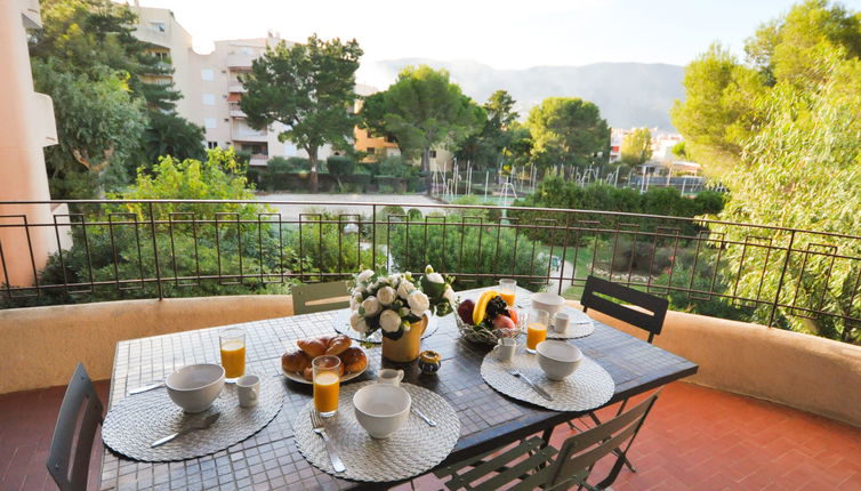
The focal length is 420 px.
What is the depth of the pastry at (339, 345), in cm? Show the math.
Opposite edges: (326, 354), (348, 336)
True span ≈ 9.8 cm
Span in pixels = √((348 − 326)² + (354 − 336)²) = 28 px
Distance = focal length × true span ÷ span in pixels = 420 × 9.8 ÷ 28 = 147.0 cm
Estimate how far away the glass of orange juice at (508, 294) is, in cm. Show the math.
Opposite edges: (509, 278), (507, 306)
True span ≈ 13.7 cm
Span in pixels = √((509 − 507)² + (306 − 278)²) = 28 px
Distance = focal length × true span ÷ span in pixels = 420 × 13.7 ÷ 28 = 205.5 cm
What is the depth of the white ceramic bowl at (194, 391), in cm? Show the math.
Opposite edges: (165, 384), (224, 384)
True span ≈ 17.5 cm
Span in pixels = 224 − 165 = 59 px
Distance = focal length × true span ÷ span in pixels = 420 × 17.5 ÷ 59 = 124.6 cm
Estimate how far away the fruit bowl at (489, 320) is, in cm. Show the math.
Opposite edges: (454, 315), (523, 315)
True span ≈ 29.2 cm
Span in pixels = 523 − 454 = 69 px
Distance = focal length × true span ÷ span in pixels = 420 × 29.2 ÷ 69 = 177.7 cm
